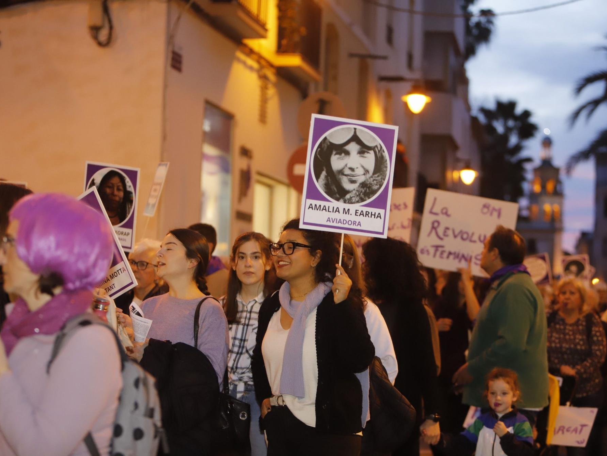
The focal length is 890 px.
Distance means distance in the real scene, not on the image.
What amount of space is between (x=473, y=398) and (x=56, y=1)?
25.4 ft

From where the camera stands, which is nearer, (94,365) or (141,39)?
(94,365)

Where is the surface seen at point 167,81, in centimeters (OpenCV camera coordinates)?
(-179, -192, 1177)

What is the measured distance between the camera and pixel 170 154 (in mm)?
11970

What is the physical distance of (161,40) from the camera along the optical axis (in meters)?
11.7

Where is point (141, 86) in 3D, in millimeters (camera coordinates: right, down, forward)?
(-2112, -1854, 11691)

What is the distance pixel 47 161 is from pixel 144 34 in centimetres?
209

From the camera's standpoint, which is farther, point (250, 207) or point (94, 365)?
point (250, 207)

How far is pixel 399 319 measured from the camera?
6.45 metres

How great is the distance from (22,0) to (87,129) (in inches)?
76.9

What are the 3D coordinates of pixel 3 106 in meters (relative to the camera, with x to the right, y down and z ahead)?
(-3.98, -1.62, 11.90)

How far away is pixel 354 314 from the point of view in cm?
490

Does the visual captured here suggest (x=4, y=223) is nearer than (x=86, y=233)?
No

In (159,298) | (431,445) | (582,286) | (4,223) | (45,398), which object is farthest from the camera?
(582,286)

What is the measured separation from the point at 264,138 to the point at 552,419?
922 cm

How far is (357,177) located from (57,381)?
2.99m

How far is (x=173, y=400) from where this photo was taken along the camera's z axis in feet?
16.5

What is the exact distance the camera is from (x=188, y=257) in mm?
5707

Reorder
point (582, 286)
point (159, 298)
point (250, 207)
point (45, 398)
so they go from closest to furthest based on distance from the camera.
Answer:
point (45, 398)
point (159, 298)
point (582, 286)
point (250, 207)

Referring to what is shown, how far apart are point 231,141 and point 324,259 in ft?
31.2

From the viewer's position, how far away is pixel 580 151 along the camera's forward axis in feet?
110

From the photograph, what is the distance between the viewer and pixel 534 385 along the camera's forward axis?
719 cm

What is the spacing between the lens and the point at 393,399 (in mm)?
5493
